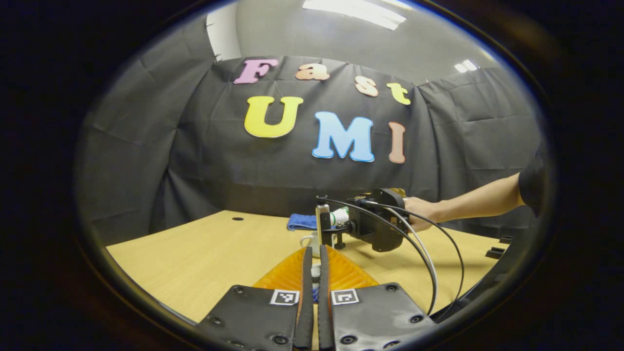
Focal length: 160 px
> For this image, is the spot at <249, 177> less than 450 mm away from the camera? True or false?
False.
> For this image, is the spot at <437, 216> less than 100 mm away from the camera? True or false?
False.
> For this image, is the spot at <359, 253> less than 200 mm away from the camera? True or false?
False.
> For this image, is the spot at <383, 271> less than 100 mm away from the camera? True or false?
False.
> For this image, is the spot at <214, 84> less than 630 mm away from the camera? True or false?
False.
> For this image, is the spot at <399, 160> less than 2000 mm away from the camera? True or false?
True.
